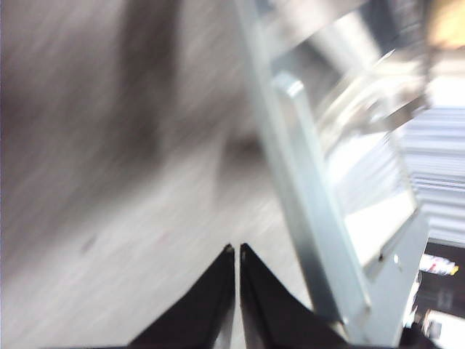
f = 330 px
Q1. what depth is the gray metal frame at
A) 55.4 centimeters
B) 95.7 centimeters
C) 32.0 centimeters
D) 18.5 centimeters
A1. D)

